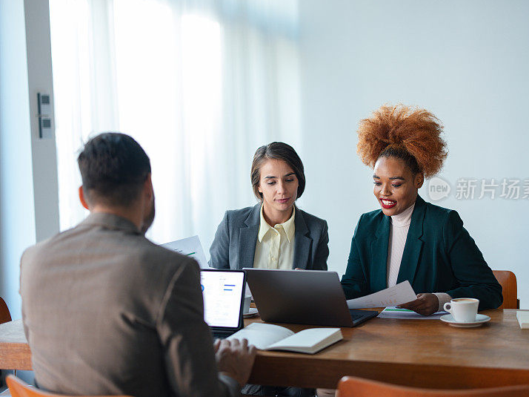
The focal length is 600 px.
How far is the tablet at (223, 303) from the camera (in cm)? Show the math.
Endpoints: (222, 269), (225, 338)
Real span ≈ 22.9 cm
Apparent span = √((225 - 222)² + (338 - 269)²) = 69 px
Distance = focal length · real span / apparent span = 600 · 22.9 / 69 = 199.1 cm
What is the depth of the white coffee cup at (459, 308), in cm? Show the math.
Endpoints: (443, 308), (478, 308)
Real span ≈ 11.3 cm
Apparent span = 478 - 443 = 35 px
Distance = focal length · real span / apparent span = 600 · 11.3 / 35 = 193.7 cm
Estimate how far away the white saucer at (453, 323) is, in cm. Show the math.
Endpoints: (439, 320), (490, 319)
Real span ≈ 16.5 cm
Apparent span = √((490 - 439)² + (320 - 319)²) = 51 px
Distance = focal length · real span / apparent span = 600 · 16.5 / 51 = 194.1 cm
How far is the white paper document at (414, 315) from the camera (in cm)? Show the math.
Endpoints: (381, 311), (446, 314)
Real span ≈ 23.5 cm
Apparent span = √((446 - 381)² + (314 - 311)²) = 65 px
Distance = focal length · real span / apparent span = 600 · 23.5 / 65 = 216.9 cm
